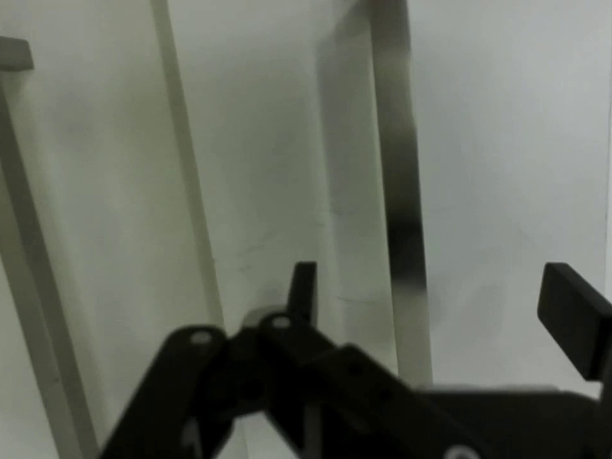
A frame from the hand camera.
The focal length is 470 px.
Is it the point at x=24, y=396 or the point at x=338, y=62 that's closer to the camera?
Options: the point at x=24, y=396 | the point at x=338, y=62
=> the point at x=338, y=62
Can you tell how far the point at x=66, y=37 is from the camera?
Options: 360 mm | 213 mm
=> 213 mm
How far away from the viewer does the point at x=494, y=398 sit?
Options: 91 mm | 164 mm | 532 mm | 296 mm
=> 91 mm
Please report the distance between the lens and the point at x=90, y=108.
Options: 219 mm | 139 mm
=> 219 mm
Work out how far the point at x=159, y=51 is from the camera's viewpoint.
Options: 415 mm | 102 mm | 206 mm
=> 206 mm
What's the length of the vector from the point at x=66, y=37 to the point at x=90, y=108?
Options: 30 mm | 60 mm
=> 30 mm
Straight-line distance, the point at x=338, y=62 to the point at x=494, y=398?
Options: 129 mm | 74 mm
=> 129 mm
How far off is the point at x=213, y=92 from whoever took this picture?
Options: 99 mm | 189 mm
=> 189 mm
